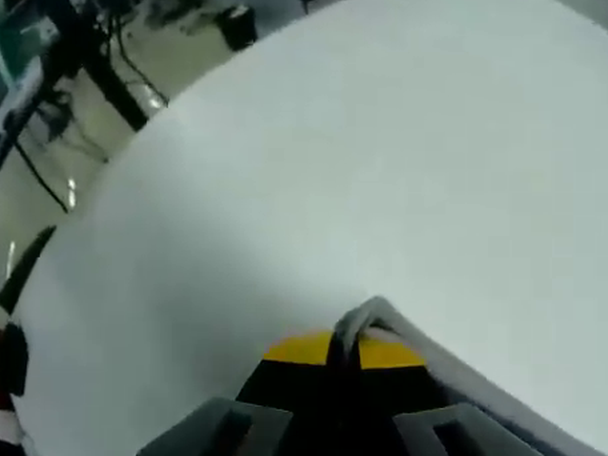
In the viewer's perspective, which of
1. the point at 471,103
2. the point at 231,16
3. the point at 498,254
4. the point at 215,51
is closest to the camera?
the point at 498,254

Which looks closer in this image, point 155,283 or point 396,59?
point 155,283

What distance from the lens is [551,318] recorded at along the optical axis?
10.6cm

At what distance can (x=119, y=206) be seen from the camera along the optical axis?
207mm

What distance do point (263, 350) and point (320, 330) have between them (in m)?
0.032

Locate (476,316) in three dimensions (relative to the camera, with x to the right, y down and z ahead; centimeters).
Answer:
(8.6, 4.7, 12.0)

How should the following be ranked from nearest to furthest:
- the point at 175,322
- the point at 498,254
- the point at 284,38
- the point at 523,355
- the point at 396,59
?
the point at 523,355 → the point at 498,254 → the point at 175,322 → the point at 396,59 → the point at 284,38

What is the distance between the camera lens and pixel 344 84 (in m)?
0.208

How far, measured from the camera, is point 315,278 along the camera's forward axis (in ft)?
0.489

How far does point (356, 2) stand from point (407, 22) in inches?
3.77

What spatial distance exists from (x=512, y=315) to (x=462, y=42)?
0.265 meters

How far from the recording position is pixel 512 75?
0.181 meters

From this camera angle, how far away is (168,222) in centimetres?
18.6

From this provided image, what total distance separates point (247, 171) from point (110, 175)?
0.161 m

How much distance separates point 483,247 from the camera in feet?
0.437

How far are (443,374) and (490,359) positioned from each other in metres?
0.030

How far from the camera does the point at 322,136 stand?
0.188 m

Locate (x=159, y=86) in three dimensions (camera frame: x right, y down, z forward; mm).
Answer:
(-1075, -983, 1657)

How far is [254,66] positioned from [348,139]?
5.79 inches

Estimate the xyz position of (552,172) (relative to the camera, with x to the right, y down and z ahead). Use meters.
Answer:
(0.172, -0.036, 0.138)

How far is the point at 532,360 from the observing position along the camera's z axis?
0.100m

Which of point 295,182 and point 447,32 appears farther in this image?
point 447,32

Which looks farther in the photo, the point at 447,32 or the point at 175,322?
the point at 447,32
